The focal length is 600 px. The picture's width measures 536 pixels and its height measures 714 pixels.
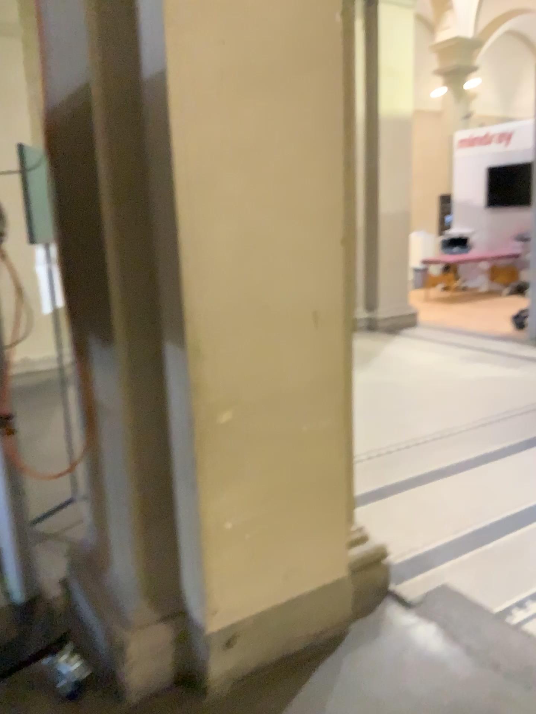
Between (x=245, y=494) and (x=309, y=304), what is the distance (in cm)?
63

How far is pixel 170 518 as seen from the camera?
1.99m

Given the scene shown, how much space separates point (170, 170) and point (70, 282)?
2.37 feet

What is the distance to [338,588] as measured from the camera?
7.03 ft

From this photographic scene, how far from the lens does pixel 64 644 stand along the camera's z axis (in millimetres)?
2033

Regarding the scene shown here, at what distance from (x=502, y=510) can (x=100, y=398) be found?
6.67 ft

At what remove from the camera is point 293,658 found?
205 centimetres

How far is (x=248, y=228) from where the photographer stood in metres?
1.75

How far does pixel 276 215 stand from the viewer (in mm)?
1790

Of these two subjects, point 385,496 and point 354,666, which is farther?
point 385,496

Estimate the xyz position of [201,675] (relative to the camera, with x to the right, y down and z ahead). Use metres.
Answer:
(-0.21, 1.04, 1.92)

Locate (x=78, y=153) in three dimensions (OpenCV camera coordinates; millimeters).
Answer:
(-594, -617, 1904)

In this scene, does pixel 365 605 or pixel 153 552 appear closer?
pixel 153 552

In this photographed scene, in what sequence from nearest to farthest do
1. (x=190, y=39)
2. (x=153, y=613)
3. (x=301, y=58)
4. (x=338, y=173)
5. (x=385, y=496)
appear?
(x=190, y=39) → (x=301, y=58) → (x=338, y=173) → (x=153, y=613) → (x=385, y=496)

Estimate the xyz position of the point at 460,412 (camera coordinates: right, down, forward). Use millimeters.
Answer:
(1437, 472, 4480)

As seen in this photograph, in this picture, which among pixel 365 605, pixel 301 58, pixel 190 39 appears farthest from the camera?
pixel 365 605

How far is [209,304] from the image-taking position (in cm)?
172

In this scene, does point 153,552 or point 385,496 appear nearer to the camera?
point 153,552

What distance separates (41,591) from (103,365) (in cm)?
83

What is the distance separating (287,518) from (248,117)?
49.3 inches

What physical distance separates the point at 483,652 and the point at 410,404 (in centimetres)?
277

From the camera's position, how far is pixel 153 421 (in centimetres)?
189

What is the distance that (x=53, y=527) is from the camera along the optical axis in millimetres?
2406
